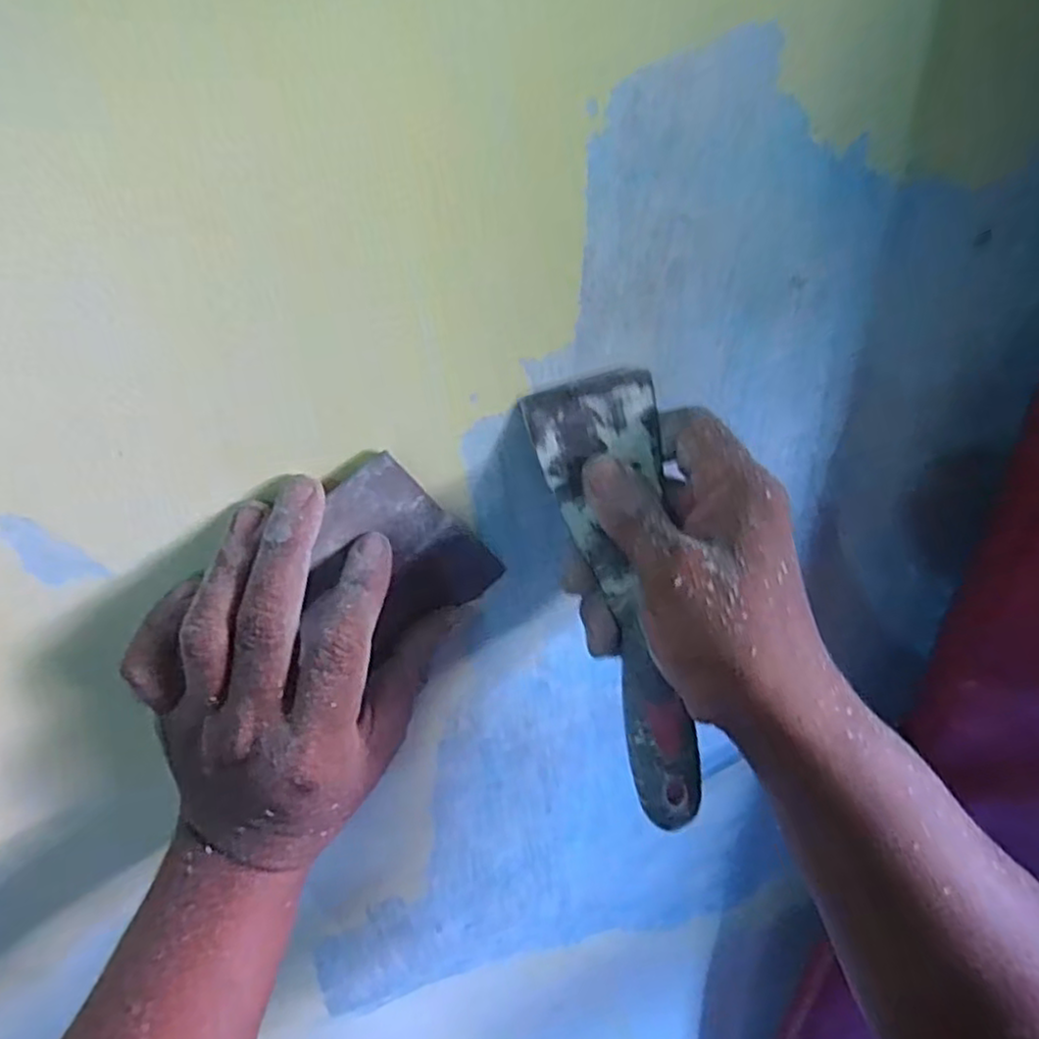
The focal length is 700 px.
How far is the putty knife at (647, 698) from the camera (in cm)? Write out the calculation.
Edge pixels: (566, 381), (697, 812)
True span across the view ≈ 20.2 cm
Span in the image = √((697 - 566)² + (812 - 381)²) = 450 px
Distance = focal length × true span / span in the image = 700 × 20.2 / 450 = 31.4 cm
